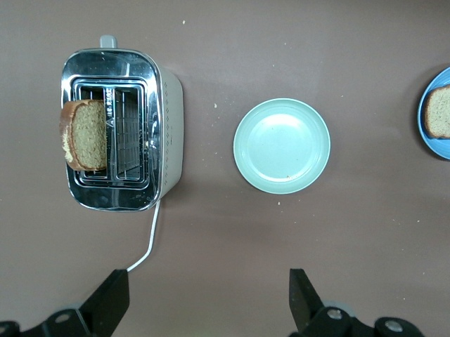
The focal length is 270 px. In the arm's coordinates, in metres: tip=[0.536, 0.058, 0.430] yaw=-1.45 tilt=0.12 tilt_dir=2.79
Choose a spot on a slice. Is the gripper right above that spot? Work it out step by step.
Slice: pixel (83, 119)
Where the gripper would land: (234, 160)
Error right in the picture ≈ -0.205 m
Error up in the picture ≈ 0.093 m
Picture right, in the arm's axes = (cos(yaw), sin(yaw)) = (cos(-1.45), sin(-1.45)) = (0.121, -0.993)
Picture up, in the arm's axes = (-sin(yaw), cos(yaw)) = (0.993, 0.121)
Move = error right * picture right + error up * picture up = -0.205 * (0.121, -0.993) + 0.093 * (0.993, 0.121) = (0.068, 0.215) m
New position = tip + move = (0.536, 0.058) + (0.068, 0.215) = (0.604, 0.273) m
Length of the move = sqrt(0.068^2 + 0.215^2) = 0.225 m
Lined up (within 0.02 m)? 0.225 >= 0.02, so no
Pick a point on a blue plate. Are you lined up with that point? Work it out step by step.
Blue plate: pixel (282, 137)
Where the gripper would land: (234, 160)
Error right in the picture ≈ 0.103 m
Error up in the picture ≈ 0.049 m
Picture right, in the arm's axes = (cos(yaw), sin(yaw)) = (cos(-1.45), sin(-1.45)) = (0.121, -0.993)
Picture up, in the arm's axes = (-sin(yaw), cos(yaw)) = (0.993, 0.121)
Move = error right * picture right + error up * picture up = 0.103 * (0.121, -0.993) + 0.049 * (0.993, 0.121) = (0.061, -0.096) m
New position = tip + move = (0.536, 0.058) + (0.061, -0.096) = (0.597, -0.038) m
Length of the move = sqrt(0.061^2 + (-0.096)^2) = 0.114 m
Lined up (within 0.02 m)? 0.114 >= 0.02, so no
